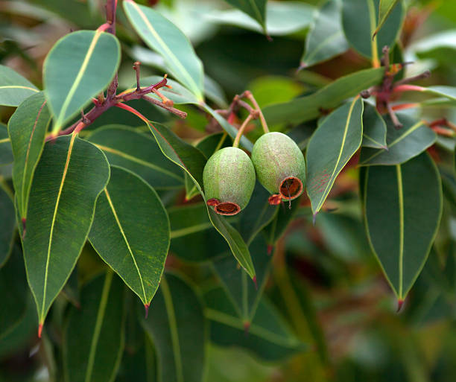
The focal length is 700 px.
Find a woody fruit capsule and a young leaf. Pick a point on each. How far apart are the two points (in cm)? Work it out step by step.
Woody fruit capsule: pixel (279, 166), depth: about 32.4 cm
Young leaf: pixel (59, 214), depth: about 32.7 cm
Gap in the image plane: about 10.5 cm
Depth gap = 32.7 - 32.4 = 0.3 cm
Total distance = sqrt(gap in the image plane^2 + depth gap^2) = sqrt(10.5^2 + 0.3^2) = 10.5 cm
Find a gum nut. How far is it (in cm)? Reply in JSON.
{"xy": [229, 180], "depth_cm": 31.8}
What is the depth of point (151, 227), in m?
0.355
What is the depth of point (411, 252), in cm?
37.7
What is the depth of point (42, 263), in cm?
31.8
